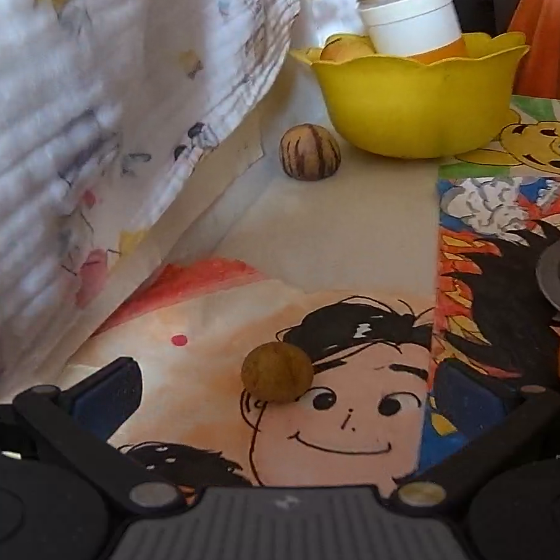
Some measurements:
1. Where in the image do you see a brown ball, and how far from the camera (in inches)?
276,370, 7.1 inches
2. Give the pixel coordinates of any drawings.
356,331
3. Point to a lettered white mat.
The camera can't see the lettered white mat from here.
